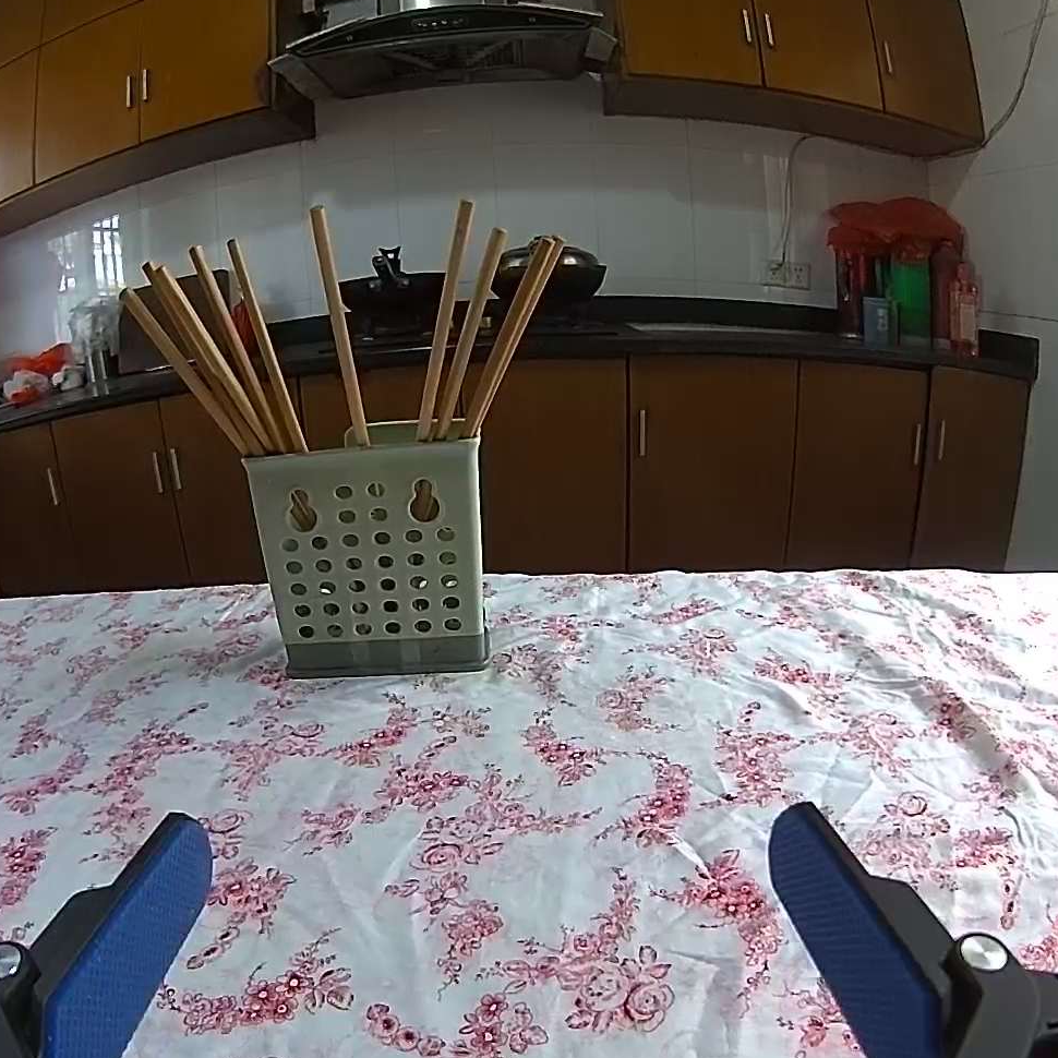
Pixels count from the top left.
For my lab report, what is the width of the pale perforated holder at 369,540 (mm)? Roughly 127 millimetres.
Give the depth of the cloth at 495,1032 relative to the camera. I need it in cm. Roughly 19.4 centimetres.
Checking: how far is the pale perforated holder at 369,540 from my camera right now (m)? Roughly 0.373 metres.
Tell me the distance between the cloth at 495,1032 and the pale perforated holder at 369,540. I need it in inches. Roughly 10.4 inches.
